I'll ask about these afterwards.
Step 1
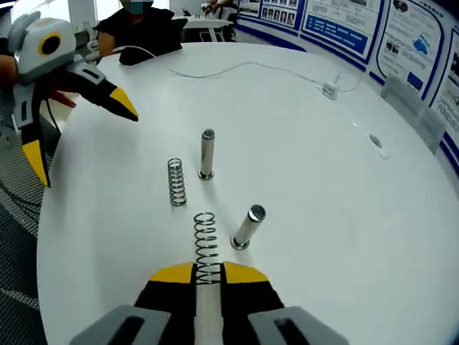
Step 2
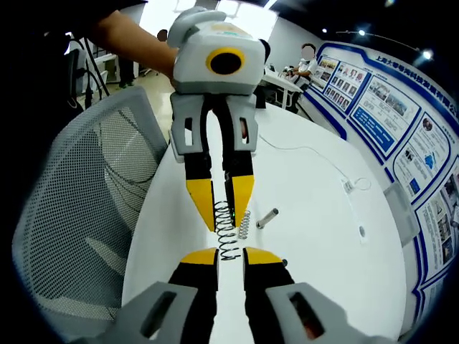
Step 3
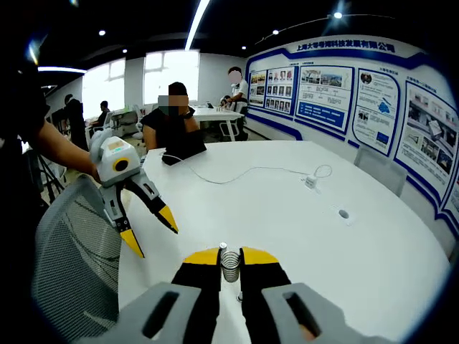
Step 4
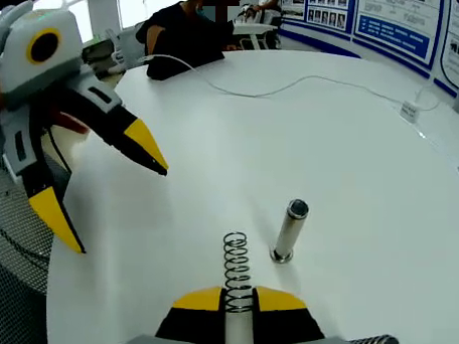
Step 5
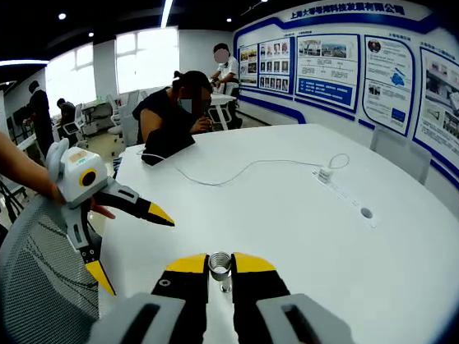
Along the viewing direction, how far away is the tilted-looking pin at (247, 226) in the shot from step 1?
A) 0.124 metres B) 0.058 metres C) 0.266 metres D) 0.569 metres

A

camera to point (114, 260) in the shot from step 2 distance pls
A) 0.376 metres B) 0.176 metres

B

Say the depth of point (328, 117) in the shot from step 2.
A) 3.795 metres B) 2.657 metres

B

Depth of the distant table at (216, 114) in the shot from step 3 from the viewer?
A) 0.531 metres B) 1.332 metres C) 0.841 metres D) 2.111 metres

D

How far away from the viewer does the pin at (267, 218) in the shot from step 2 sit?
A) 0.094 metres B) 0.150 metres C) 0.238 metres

C

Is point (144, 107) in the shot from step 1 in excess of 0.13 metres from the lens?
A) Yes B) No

A

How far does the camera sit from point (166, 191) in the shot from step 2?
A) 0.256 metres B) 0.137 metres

A

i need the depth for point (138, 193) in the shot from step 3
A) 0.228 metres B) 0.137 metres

A

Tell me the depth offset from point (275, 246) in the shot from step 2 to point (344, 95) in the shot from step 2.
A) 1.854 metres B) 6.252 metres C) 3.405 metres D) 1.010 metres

A

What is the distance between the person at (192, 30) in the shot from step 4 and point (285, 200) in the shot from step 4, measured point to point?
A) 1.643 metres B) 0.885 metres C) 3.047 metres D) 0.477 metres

D

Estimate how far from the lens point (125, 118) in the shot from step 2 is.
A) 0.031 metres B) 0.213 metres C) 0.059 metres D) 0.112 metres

B

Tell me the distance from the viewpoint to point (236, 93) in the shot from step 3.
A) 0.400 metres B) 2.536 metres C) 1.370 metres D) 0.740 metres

B

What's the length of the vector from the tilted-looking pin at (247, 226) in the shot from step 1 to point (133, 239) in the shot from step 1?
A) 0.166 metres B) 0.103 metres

B

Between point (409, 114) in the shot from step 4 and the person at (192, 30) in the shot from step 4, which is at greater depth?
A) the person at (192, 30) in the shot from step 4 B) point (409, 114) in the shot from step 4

A

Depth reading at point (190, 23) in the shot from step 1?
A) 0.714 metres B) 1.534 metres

B

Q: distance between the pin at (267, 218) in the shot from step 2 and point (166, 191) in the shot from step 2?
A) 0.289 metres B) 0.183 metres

B

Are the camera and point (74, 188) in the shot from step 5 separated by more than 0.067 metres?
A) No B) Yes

B

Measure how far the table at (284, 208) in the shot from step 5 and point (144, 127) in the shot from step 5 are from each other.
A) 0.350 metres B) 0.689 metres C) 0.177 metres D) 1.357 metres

B

